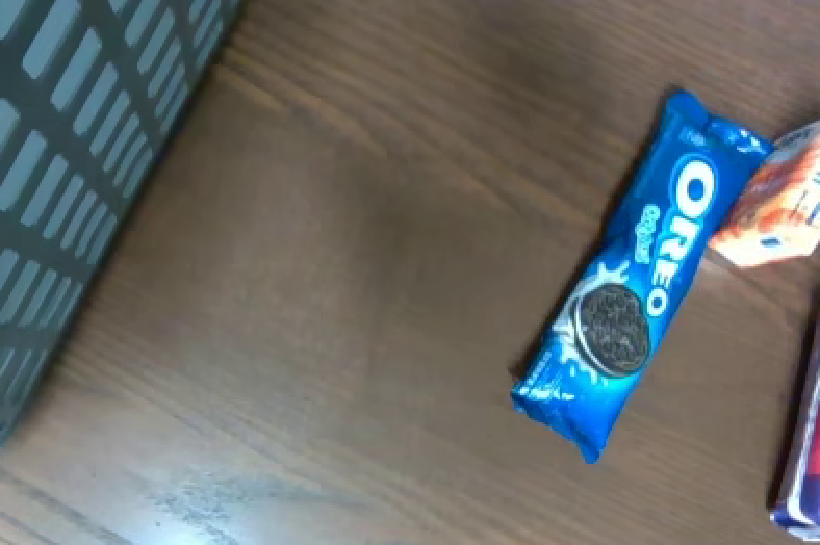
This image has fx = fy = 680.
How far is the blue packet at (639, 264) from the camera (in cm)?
36.9
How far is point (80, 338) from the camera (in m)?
0.36
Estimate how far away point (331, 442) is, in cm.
36.5
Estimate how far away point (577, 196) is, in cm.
37.7
